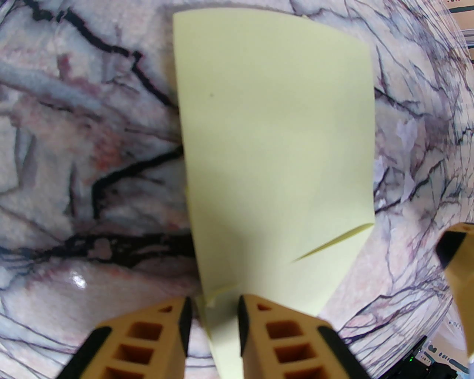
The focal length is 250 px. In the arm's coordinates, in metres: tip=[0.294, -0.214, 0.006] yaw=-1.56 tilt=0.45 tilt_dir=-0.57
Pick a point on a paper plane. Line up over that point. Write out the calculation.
Paper plane: pixel (277, 147)
Going straight down, the gripper lands at: (201, 296)
Offset right in the picture ≈ 0.029 m
Offset up in the picture ≈ 0.059 m
Picture right, in the arm's axes = (cos(yaw), sin(yaw)) = (cos(-1.56), sin(-1.56)) = (0.011, -1.000)
Picture up, in the arm's axes = (-sin(yaw), cos(yaw)) = (1.000, 0.011)
Move = offset right × picture right + offset up × picture up = 0.029 × (0.011, -1.000) + 0.059 × (1.000, 0.011) = (0.059, -0.028) m
New position = tip + move = (0.294, -0.214) + (0.059, -0.028) = (0.353, -0.242) m
Length of the move = √(0.059² + (-0.028)²) = 0.065 m
Lined up before moving (within 0.02 m)? 0.065 ≥ 0.02, so no
